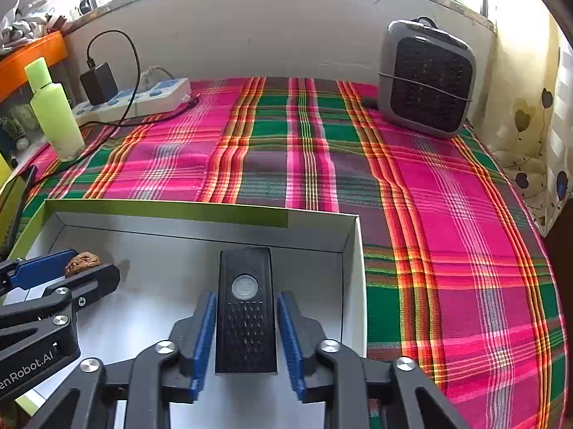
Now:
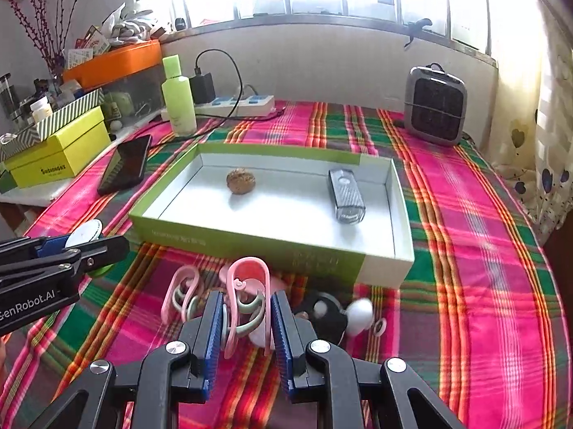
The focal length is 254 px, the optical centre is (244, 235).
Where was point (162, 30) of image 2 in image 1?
[62, 18]
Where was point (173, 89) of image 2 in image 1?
[42, 105]
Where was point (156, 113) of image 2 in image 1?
hidden
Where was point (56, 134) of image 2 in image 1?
out of view
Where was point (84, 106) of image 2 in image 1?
out of view
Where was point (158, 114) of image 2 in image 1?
hidden
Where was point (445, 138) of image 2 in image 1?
[441, 128]
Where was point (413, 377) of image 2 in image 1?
on the gripper
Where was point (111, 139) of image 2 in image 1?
[12, 167]
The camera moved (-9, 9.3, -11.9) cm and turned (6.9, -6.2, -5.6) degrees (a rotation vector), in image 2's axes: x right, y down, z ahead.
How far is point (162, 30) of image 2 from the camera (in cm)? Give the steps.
Same point in image 1: (62, 18)
Lens distortion: too large to triangulate
Estimated depth: about 49.0 cm
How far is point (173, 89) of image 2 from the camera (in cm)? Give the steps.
Same point in image 1: (42, 105)
Lens distortion: too large to triangulate
Estimated depth: about 37.1 cm
